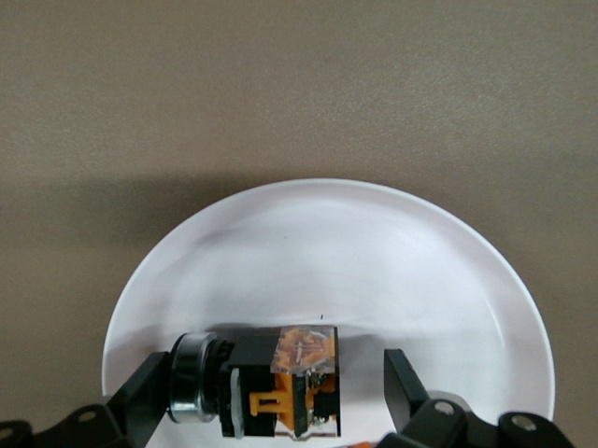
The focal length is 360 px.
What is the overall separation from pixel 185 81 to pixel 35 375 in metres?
0.16

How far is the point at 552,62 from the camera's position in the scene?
0.14 metres

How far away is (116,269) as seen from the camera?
0.539ft

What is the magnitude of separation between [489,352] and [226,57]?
166mm

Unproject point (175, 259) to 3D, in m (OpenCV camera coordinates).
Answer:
(-0.052, 0.014, 0.150)

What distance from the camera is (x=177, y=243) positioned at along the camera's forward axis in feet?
0.48

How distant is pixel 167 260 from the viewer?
0.15 metres

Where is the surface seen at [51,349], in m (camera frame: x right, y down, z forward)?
(-0.120, 0.060, 0.173)

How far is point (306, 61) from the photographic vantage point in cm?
14.4

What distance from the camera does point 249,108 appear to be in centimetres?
14.9

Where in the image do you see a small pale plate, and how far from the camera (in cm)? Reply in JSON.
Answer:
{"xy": [374, 262], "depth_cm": 15.2}

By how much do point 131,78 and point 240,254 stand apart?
0.09m

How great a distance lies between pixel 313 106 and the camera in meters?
0.15

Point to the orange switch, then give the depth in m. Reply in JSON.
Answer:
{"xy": [277, 383], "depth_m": 0.131}

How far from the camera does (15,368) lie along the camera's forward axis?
176 mm

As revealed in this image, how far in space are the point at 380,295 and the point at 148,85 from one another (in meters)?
0.13
